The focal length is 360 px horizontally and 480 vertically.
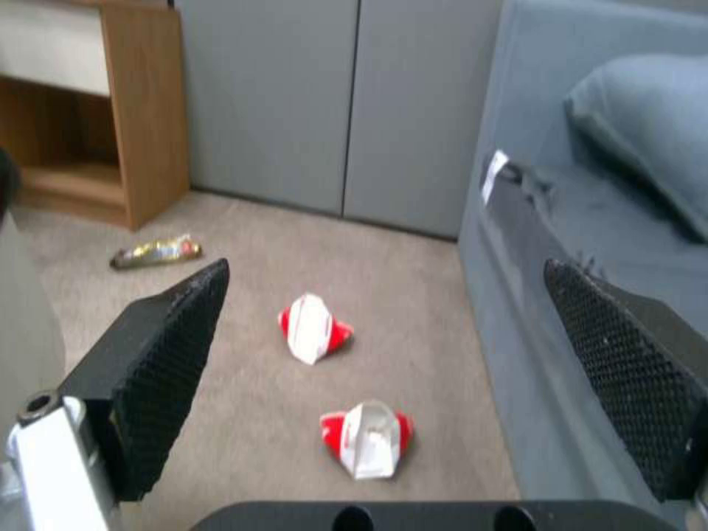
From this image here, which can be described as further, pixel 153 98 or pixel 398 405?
pixel 153 98

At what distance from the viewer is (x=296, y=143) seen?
1.16 metres

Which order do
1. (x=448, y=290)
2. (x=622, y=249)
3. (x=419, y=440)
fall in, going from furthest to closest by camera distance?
(x=448, y=290)
(x=419, y=440)
(x=622, y=249)

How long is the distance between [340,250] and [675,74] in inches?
29.32

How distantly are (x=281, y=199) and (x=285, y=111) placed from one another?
22.3 cm

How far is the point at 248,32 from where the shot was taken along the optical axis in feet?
3.48

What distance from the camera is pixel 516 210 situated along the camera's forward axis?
22.87 inches

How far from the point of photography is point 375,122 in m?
1.09

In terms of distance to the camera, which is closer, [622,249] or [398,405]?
[622,249]

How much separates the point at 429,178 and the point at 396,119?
0.17 metres

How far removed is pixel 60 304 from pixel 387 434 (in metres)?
0.72

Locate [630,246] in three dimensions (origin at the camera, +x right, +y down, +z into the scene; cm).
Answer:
(31.8, -1.5, 41.2)

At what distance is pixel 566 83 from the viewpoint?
80.7 cm

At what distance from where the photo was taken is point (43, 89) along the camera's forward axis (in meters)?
1.09

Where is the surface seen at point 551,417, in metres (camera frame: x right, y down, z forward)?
(0.217, 0.127, 0.395)

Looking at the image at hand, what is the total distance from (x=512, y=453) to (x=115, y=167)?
1274 mm

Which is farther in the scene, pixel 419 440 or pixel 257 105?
pixel 257 105

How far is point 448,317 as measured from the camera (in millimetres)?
842

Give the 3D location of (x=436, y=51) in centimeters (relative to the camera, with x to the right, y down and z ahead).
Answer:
(22.6, -43.8, 98.8)

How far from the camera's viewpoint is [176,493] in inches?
18.18

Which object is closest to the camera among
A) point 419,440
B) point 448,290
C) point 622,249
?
point 622,249

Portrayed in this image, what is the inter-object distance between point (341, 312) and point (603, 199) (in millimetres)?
513

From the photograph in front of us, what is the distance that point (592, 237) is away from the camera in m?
0.41
